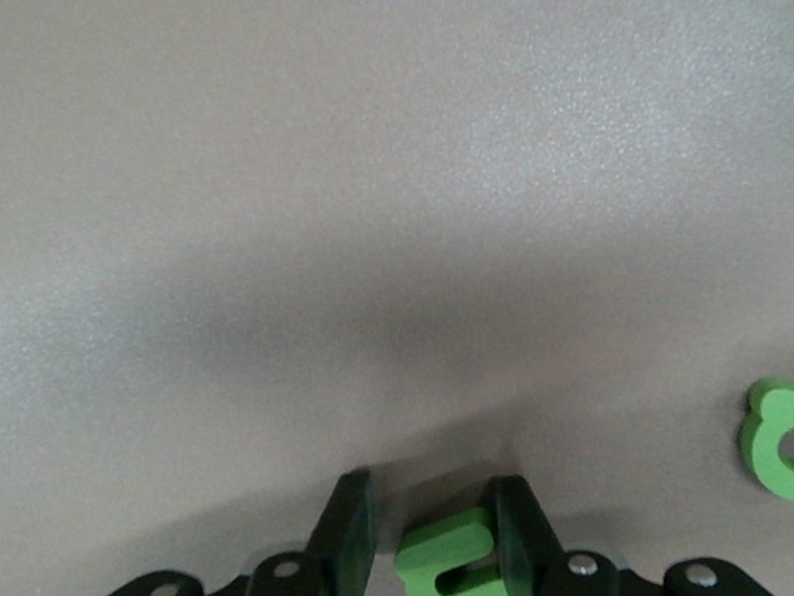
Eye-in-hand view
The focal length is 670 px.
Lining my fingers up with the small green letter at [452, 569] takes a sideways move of 4mm to the right.
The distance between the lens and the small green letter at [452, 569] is 152mm.
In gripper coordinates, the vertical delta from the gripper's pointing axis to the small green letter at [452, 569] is 7mm down.
